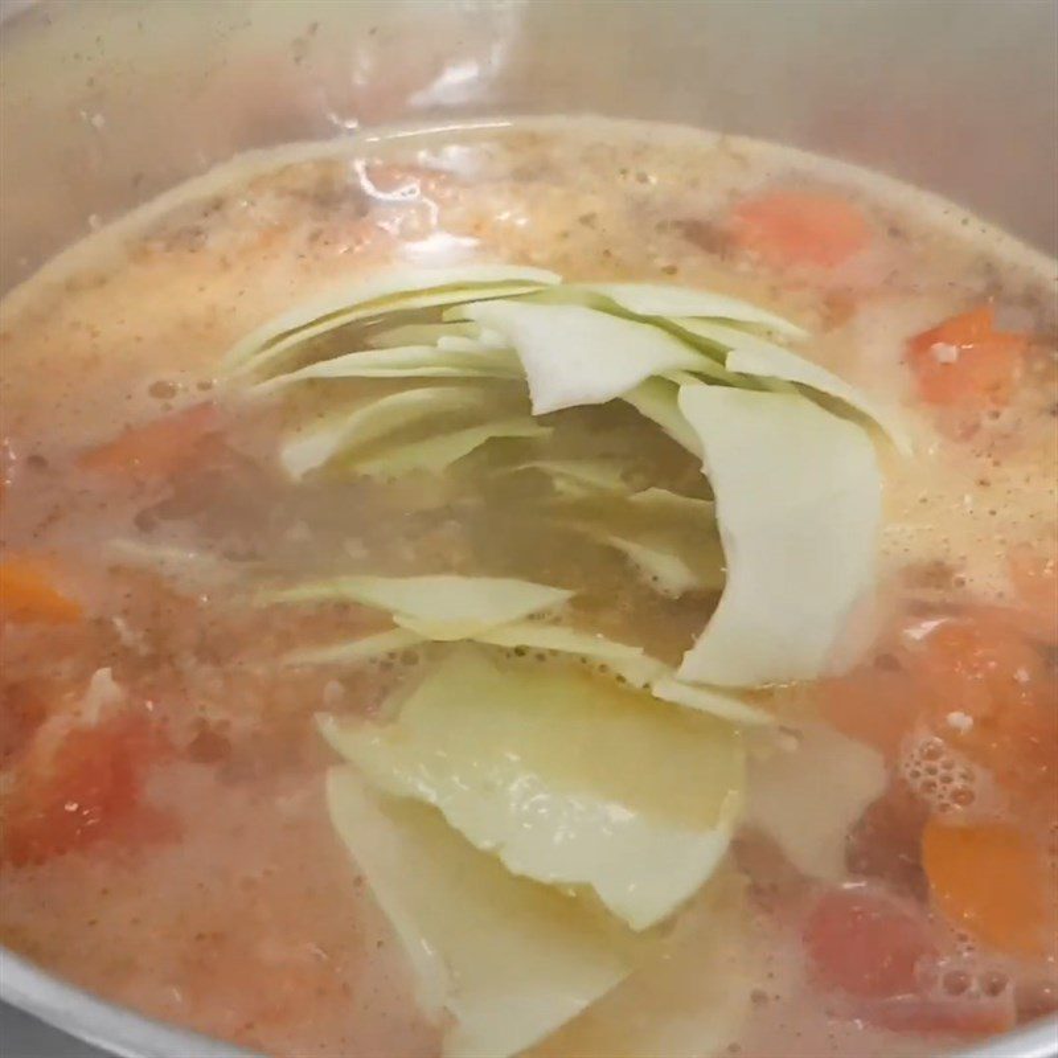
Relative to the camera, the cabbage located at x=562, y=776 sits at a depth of 35.3 centimeters.
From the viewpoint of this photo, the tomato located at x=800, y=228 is 47.5 centimeters away.
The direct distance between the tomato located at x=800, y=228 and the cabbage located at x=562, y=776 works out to 17.4 centimeters.
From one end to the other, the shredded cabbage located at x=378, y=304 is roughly 7.0 centimeters.
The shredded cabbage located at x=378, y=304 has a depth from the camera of 43.0 centimeters.
